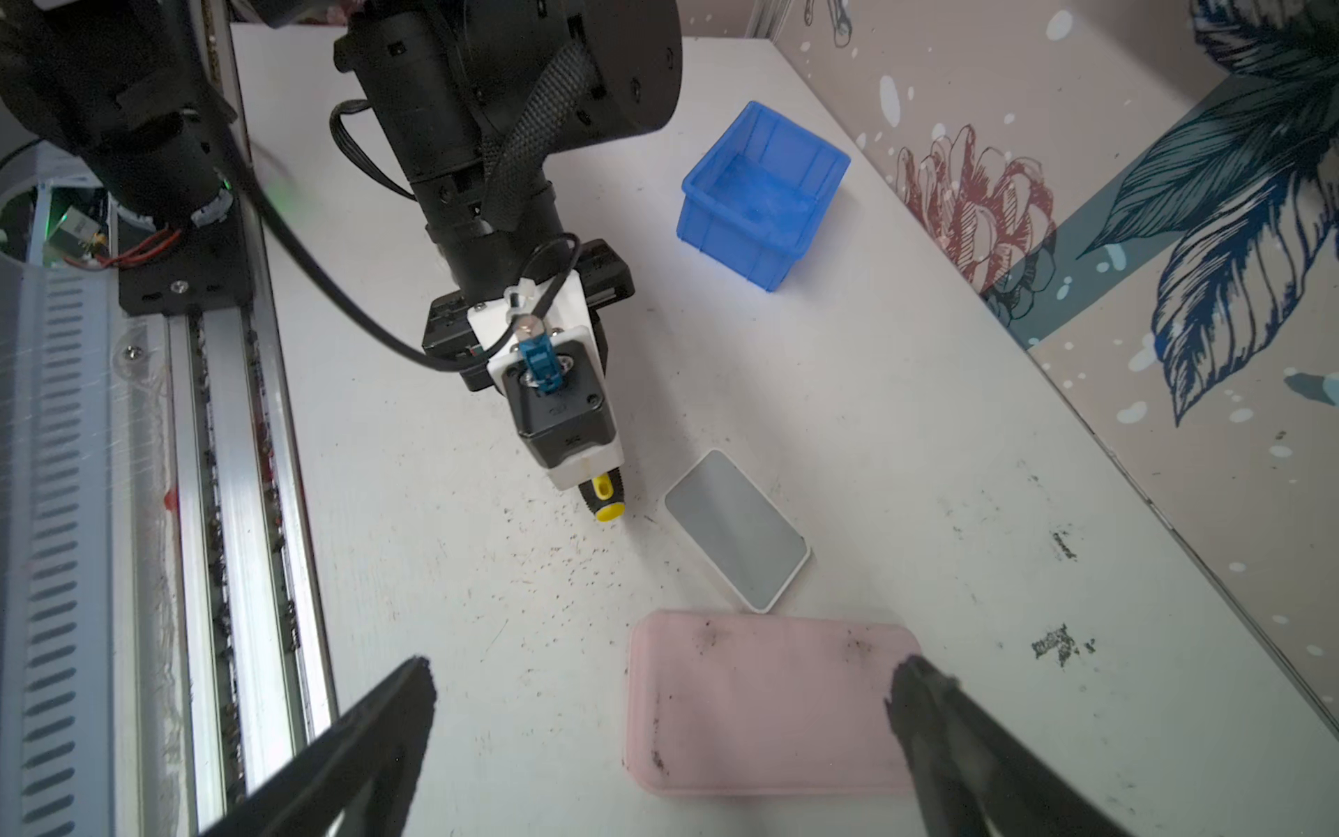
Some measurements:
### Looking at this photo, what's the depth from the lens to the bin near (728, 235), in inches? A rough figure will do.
Around 18 inches

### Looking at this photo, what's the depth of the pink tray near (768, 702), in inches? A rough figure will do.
Around 11 inches

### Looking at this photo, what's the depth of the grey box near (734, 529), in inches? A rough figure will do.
Around 13 inches

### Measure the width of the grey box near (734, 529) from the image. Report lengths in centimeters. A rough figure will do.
Around 6 centimeters

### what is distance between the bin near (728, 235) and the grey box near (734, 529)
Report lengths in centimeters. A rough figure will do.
Around 27 centimeters

